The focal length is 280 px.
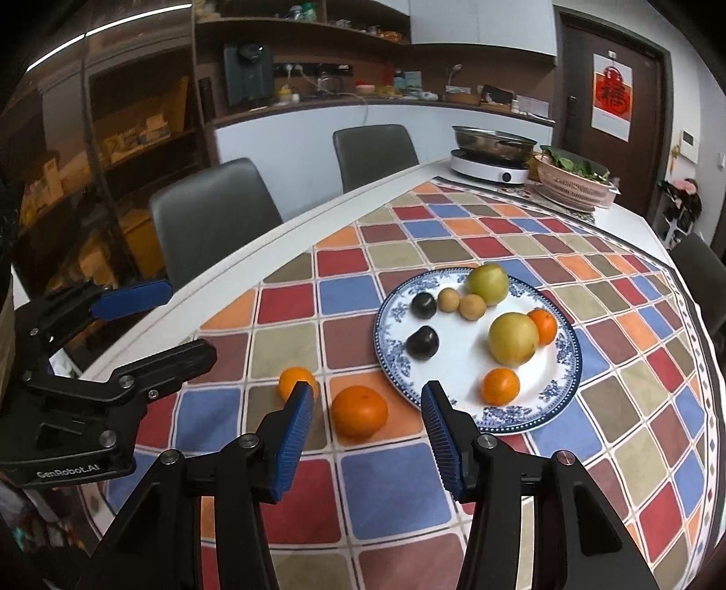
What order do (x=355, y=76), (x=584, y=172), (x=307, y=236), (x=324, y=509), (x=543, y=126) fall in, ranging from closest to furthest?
(x=324, y=509)
(x=307, y=236)
(x=584, y=172)
(x=543, y=126)
(x=355, y=76)

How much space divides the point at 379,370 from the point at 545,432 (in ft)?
0.53

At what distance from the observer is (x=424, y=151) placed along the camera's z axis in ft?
5.67

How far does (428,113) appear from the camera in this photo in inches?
62.50

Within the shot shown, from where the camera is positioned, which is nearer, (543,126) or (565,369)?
(565,369)

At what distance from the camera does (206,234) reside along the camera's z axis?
0.70 m

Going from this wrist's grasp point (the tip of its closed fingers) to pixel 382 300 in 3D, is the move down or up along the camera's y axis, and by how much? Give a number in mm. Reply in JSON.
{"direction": "up", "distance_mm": 50}

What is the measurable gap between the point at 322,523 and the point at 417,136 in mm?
2007

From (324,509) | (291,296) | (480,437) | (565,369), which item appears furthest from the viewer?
(291,296)

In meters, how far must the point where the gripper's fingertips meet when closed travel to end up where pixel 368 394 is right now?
0.07

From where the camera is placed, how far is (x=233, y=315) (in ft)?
1.04

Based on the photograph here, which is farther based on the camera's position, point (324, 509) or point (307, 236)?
point (307, 236)

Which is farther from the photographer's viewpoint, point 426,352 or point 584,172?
point 584,172

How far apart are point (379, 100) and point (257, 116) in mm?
773

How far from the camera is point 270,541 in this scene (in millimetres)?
139

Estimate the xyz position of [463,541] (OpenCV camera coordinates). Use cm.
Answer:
(6.6, 15.6, 13.5)

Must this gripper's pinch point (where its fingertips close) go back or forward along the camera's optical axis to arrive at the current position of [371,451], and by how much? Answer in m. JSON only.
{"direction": "forward", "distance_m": 0.065}

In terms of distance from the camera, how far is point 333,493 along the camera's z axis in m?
0.17

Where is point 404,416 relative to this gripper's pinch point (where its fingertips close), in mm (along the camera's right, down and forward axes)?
(29, 48, 87)

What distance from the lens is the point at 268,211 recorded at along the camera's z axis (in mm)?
807

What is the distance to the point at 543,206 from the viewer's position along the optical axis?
0.57 metres

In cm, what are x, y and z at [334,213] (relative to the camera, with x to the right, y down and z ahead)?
(-6.5, -19.4, 52.5)

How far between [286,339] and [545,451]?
0.887ft

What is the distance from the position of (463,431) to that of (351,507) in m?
0.13

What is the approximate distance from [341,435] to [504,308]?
0.23 metres

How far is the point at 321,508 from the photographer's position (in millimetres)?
161

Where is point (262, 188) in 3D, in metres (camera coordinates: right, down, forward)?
(-0.332, -0.393, 0.779)
